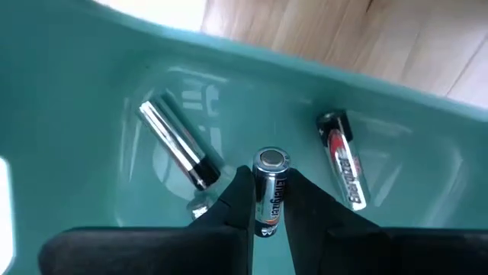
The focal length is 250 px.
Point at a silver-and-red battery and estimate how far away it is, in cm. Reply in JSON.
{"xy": [332, 121], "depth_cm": 11.0}
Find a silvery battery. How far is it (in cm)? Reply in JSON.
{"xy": [271, 159], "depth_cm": 9.2}
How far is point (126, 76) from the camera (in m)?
0.11
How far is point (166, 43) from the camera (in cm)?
10.4
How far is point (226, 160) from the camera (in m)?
0.13
